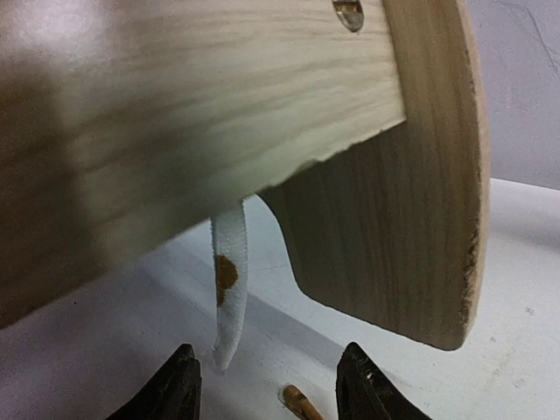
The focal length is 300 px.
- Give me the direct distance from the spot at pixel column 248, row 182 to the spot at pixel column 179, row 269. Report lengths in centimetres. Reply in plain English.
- The direct distance between the spot at pixel column 248, row 182 and the spot at pixel column 179, row 269 works out to 20.7cm.
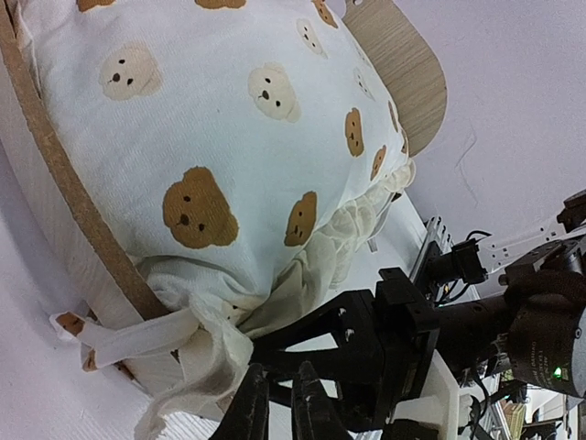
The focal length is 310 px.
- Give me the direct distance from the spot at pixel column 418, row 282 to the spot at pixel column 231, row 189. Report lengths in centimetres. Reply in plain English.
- The direct distance between the spot at pixel column 418, row 282 and the spot at pixel column 231, row 189 works out to 54.4cm.
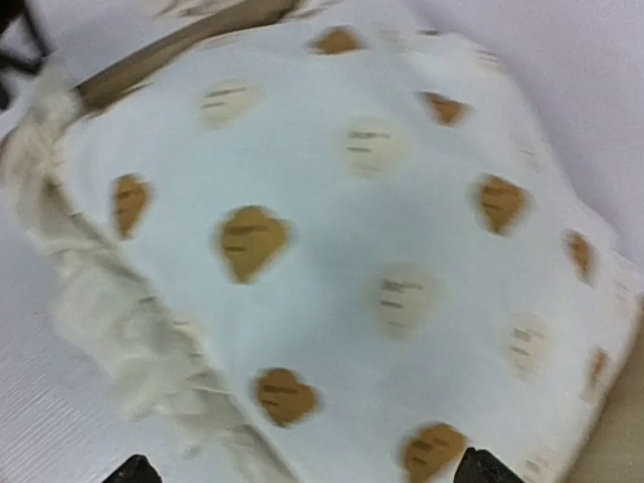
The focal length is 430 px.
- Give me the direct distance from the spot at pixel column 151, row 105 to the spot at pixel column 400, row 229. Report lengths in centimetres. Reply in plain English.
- The direct distance between the spot at pixel column 151, row 105 and the spot at pixel column 400, row 229 works out to 15.4cm.
